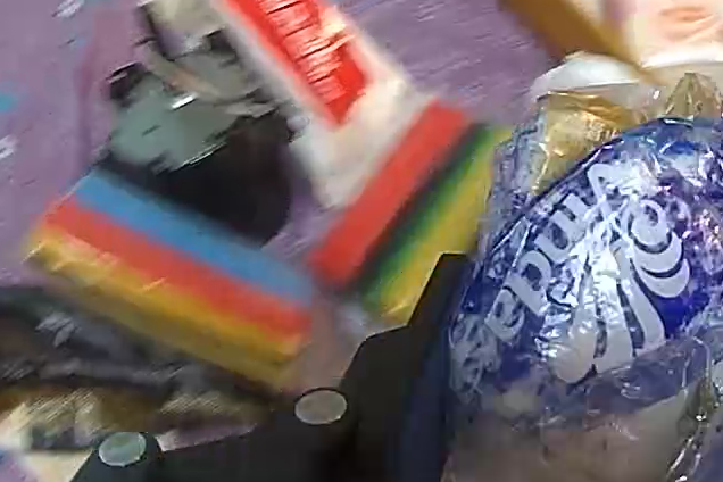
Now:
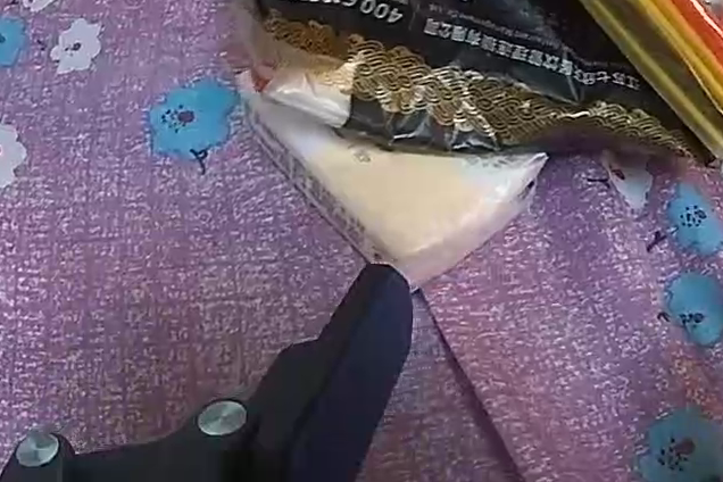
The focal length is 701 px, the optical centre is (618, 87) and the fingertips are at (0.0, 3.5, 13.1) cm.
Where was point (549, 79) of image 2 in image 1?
[137, 384]
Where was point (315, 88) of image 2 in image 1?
[2, 433]
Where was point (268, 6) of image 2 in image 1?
out of view
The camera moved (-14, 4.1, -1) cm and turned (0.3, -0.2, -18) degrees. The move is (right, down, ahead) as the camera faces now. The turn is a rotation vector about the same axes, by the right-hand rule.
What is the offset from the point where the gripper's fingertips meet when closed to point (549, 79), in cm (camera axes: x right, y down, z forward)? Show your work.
Same point in image 1: (137, 384)
Lens distortion: too large to triangulate
Depth ≈ 16.2 cm
Right of the camera = (x − centre x) × depth / focal length = (549 − 618) × 16.2 / 701 = -1.6 cm
Down from the camera = (y − centre y) × depth / focal length = (79 − 87) × 16.2 / 701 = -0.2 cm
Offset = (right, down, depth) − fingertips = (-1.6, -0.2, 16.2) − (0.0, 3.5, 13.1) = (-1.6, -3.7, 3.1) cm
Would closing now pinch that exact spot? no
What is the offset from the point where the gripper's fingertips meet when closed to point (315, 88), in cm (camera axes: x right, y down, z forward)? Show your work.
Same point in image 1: (2, 433)
Lens distortion: too large to triangulate
Depth ≈ 13.6 cm
Right of the camera ≈ -6.3 cm
Down from the camera ≈ 0.0 cm
Offset = (right, down, depth) − fingertips = (-6.3, 0.0, 13.6) − (0.0, 3.5, 13.1) = (-6.3, -3.5, 0.5) cm
Would closing now pinch that exact spot? no
